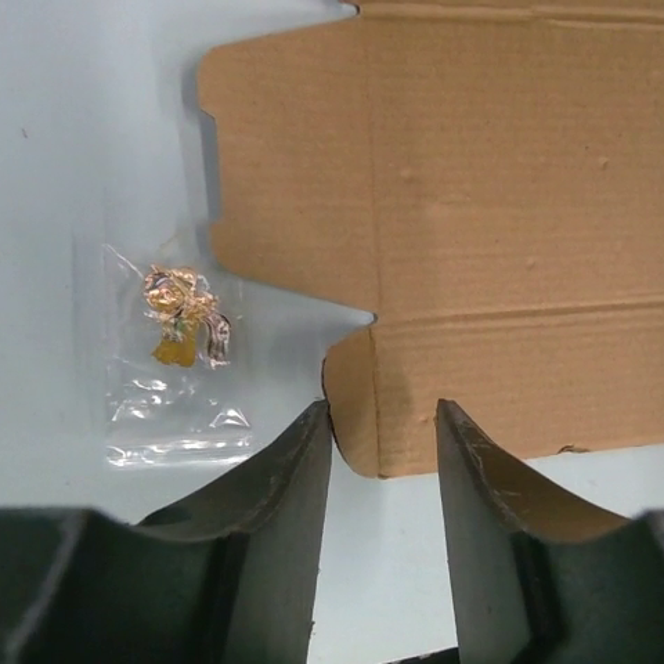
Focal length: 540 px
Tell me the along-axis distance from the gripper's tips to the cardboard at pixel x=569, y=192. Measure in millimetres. 61
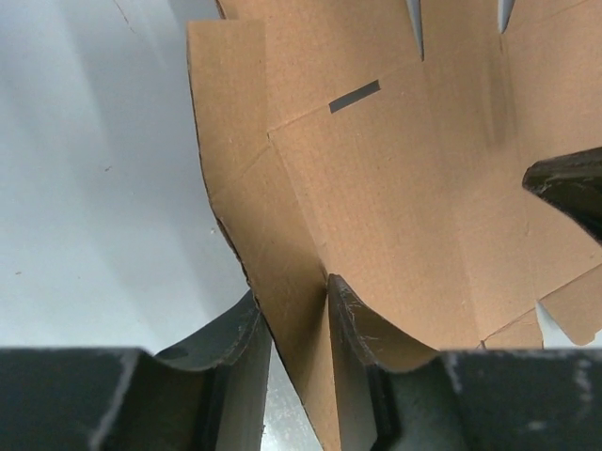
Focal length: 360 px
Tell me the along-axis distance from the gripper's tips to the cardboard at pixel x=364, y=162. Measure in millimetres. 53
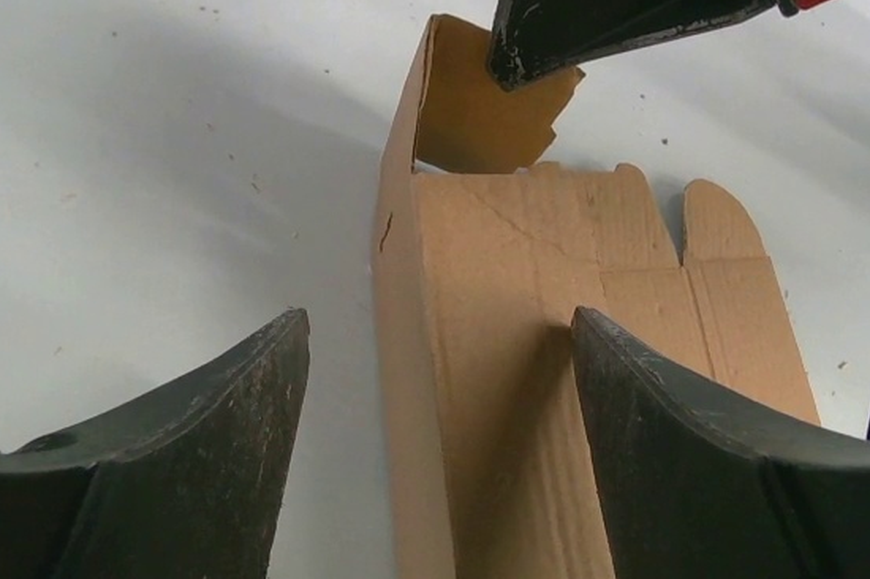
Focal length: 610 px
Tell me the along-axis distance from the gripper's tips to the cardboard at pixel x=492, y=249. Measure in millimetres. 15
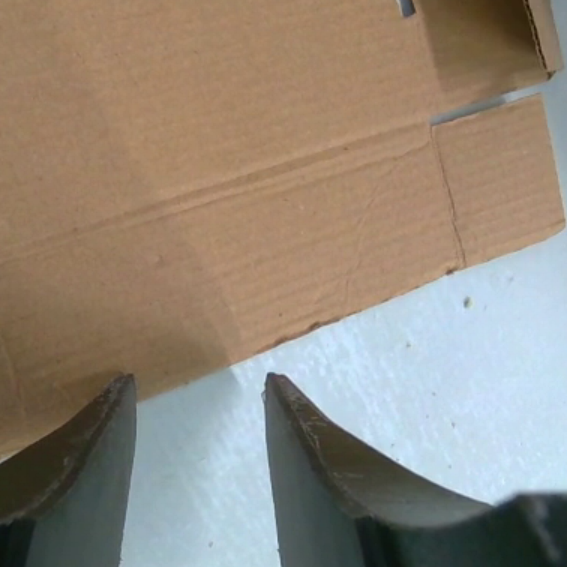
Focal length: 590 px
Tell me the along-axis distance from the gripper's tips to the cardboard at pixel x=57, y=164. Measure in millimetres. 35
